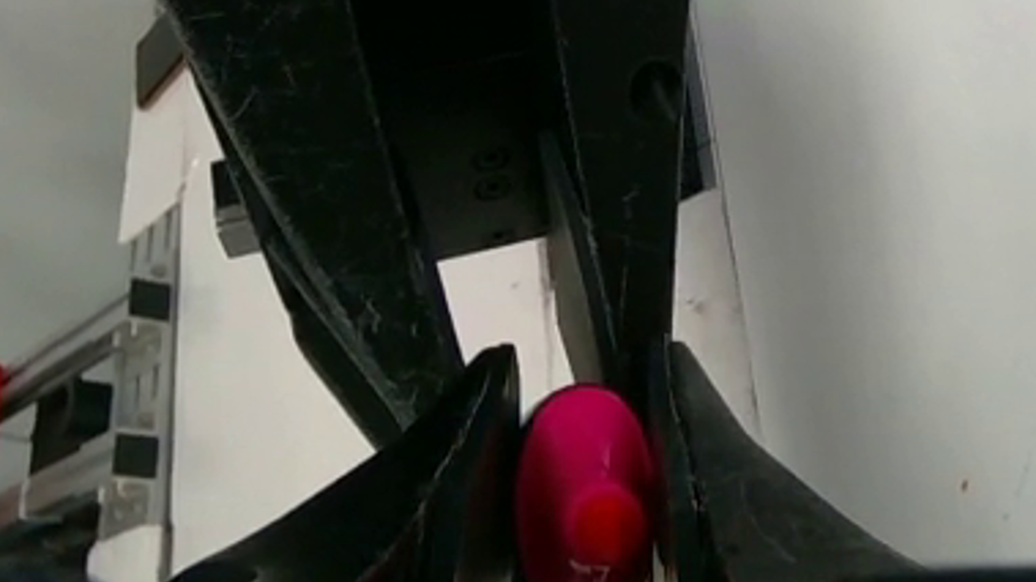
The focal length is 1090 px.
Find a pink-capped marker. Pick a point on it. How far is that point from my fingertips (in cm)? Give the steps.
Where the fingertips would meet: pixel (587, 363), depth ≈ 14.9 cm
Pink-capped marker: pixel (586, 476), depth ≈ 9.5 cm
Ahead = object depth − fingertip depth = 9.5 − 14.9 = -5.4 cm
Right of the fingertips ≈ 0.2 cm
Down from the fingertips ≈ 0.3 cm
Total distance = √(ahead² + right² + down²) = √((-5.4)² + 0.2² + 0.3²) = 5.4 cm
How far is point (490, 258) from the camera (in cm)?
53.4
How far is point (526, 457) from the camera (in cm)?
10.0
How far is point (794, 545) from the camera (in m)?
0.079
